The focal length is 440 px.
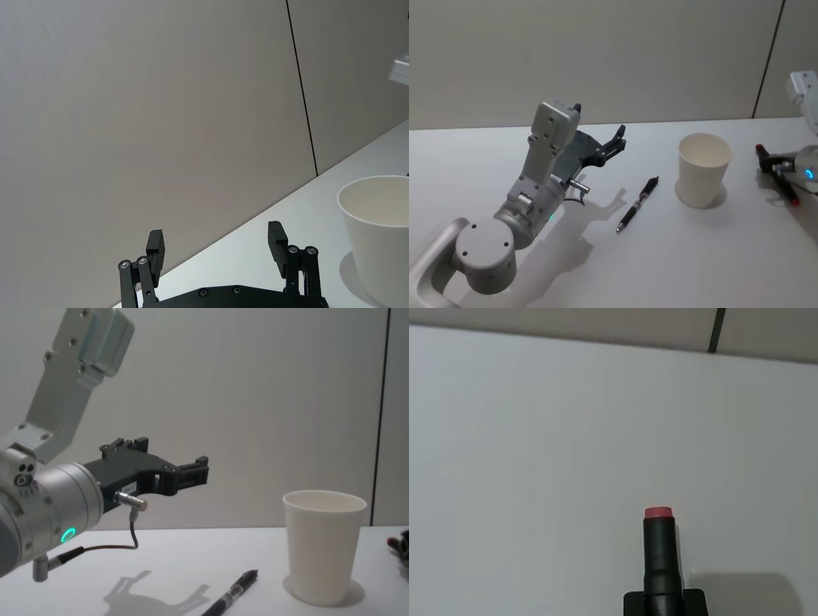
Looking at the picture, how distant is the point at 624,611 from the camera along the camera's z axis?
6.27 inches

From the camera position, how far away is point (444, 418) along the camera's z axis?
0.801ft

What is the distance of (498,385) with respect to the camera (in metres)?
0.25

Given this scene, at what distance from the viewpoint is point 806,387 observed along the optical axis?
0.24m

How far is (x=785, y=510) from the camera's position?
21.1 centimetres

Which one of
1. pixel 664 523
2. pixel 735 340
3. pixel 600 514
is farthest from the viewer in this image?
pixel 735 340

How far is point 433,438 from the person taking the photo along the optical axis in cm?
23.9

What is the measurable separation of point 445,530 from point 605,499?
77 millimetres

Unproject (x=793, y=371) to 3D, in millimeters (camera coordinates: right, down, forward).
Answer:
(104, -52, 248)

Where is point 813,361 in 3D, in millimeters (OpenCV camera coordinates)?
(115, -58, 246)

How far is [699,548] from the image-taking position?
20.4 centimetres

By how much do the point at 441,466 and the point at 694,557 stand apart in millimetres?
134

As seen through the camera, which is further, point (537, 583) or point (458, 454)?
point (458, 454)

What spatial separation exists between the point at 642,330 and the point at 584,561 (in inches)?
5.13

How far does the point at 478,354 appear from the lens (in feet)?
0.86

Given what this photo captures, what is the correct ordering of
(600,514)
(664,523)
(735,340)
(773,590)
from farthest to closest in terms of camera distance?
(735,340) → (600,514) → (773,590) → (664,523)

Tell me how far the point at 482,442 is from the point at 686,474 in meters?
0.11

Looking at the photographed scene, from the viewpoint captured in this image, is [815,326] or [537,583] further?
[815,326]

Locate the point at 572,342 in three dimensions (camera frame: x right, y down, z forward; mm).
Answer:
(-23, -70, 262)

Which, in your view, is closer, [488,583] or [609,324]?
[488,583]

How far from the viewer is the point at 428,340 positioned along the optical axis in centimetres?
26.8

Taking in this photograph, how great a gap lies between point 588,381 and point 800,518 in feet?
0.44
